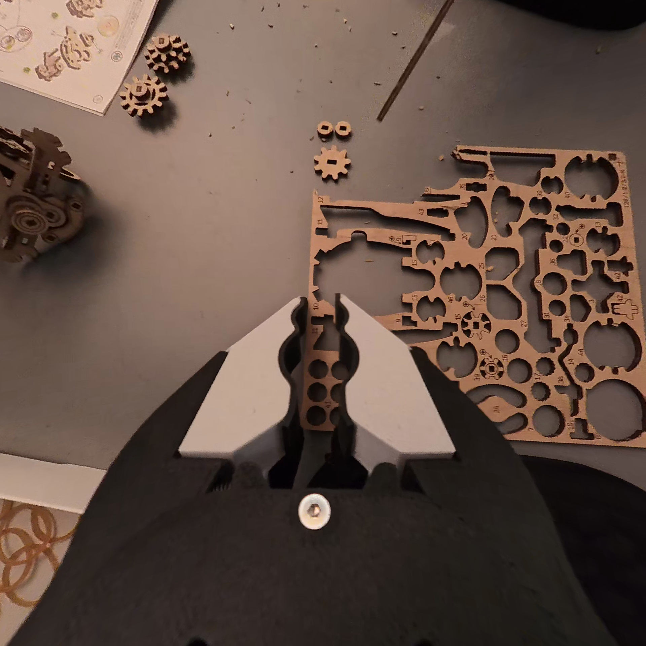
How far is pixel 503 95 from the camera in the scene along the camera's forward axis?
0.17 metres

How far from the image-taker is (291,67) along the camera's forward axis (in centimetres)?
17.9

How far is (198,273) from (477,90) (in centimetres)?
21.0

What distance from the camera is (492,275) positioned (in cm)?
15.6

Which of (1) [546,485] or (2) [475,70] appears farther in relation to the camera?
(2) [475,70]

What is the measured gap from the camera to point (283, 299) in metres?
0.16

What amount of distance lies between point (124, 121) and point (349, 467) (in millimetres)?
250

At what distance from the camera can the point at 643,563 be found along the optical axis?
117 millimetres

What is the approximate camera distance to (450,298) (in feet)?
0.49

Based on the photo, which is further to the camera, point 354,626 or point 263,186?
point 263,186

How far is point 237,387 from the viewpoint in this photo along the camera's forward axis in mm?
81

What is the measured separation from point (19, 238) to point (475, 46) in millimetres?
301

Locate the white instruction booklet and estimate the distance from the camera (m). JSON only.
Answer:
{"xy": [63, 45], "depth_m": 0.184}

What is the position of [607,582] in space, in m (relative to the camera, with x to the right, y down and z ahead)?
(0.122, 0.111, 0.116)

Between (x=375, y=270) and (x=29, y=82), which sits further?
(x=29, y=82)

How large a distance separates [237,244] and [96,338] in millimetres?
97

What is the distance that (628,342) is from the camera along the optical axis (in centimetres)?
14.8

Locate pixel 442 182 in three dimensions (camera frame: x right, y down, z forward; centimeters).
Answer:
(7.3, -8.5, 16.5)

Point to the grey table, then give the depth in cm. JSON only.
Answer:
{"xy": [175, 314], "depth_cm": 15.7}
